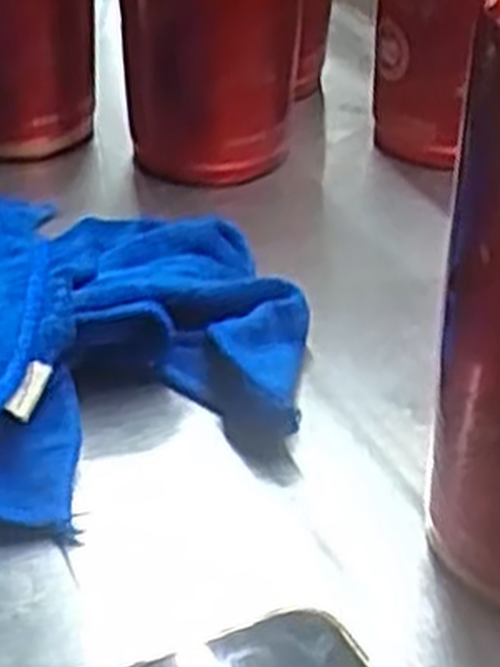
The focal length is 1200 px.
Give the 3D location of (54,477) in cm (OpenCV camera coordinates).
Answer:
(-6.4, 4.7, 38.6)

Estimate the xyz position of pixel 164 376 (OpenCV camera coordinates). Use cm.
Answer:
(-3.1, 1.5, 42.8)

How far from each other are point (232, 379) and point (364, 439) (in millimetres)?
49

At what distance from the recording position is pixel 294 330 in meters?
0.44

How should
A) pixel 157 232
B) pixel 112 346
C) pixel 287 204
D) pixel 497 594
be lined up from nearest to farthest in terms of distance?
pixel 497 594, pixel 112 346, pixel 157 232, pixel 287 204

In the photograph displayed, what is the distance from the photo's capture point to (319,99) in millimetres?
627

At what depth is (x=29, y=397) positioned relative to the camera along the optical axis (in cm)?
38.4

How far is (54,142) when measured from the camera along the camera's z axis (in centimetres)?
57.7

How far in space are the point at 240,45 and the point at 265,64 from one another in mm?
17

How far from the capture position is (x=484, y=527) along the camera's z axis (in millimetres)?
335

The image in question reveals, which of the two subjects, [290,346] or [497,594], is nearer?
[497,594]

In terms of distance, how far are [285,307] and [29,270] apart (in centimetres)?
9.4

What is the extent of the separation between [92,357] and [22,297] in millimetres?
33

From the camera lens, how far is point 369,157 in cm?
58.7

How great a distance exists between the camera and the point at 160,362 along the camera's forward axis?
432 millimetres

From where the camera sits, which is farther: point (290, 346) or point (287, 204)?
point (287, 204)

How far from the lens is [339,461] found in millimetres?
413

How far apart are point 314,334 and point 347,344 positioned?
0.045ft

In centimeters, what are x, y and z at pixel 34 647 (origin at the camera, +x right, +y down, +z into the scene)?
(-6.1, 8.9, 33.4)

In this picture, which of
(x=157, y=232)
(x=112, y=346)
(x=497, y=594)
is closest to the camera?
(x=497, y=594)

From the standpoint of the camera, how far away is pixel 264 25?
512 mm
